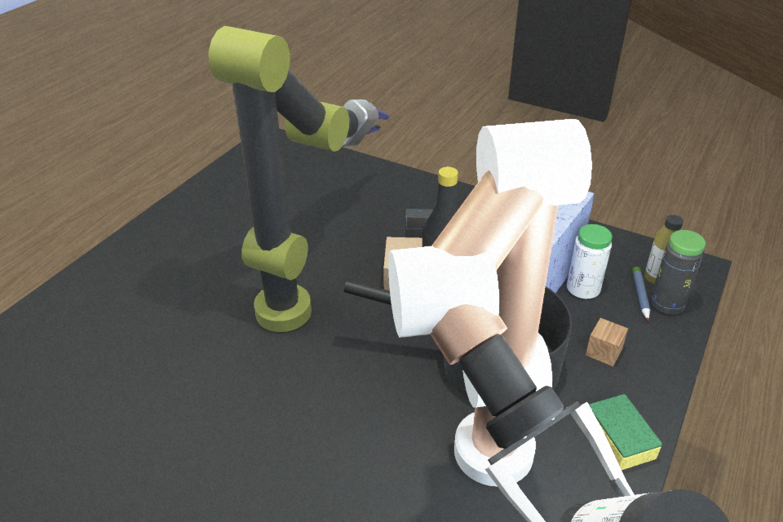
Q1. Pixel (322, 190) vs the sponge near (625, 431): is the first one nearer the camera?
A1. no

Q2. the depth at pixel (501, 371) in cm? Tell me briefly.
A2. Roughly 69.3 centimeters from the viewpoint.

Q3. Pixel (630, 216) vs the cube near (606, 342): is the first one nearer the camera?
A3. no

Q4. Need depth of the jar near (589, 261) from the camera. (Unit: cm) Tell me briefly.
A4. About 127.8 centimeters from the camera.

Q5. Pixel (531, 406) further away than pixel (257, 245)?
A5. no

